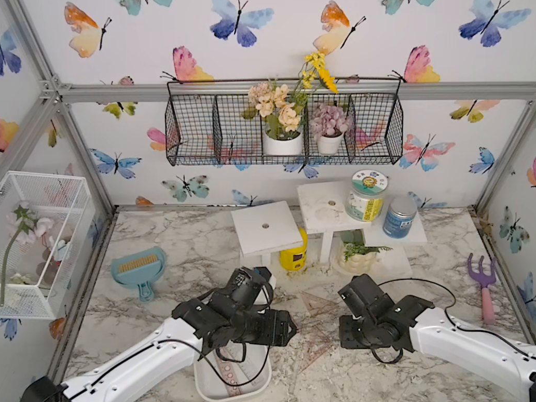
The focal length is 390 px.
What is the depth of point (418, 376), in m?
0.900
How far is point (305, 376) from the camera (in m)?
0.901
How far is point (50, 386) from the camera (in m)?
0.440
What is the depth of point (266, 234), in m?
0.965
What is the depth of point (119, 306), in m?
1.016
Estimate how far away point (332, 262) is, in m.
1.086
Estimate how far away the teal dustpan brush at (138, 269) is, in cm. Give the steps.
True size ≈ 14.3 cm
Edges: (112, 276), (165, 262)
Apparent size = √((165 - 112)² + (276 - 262)²) = 55 px
Distance from the camera = focal length · true size / apparent size = 390 · 14.3 / 55 = 101.4 cm
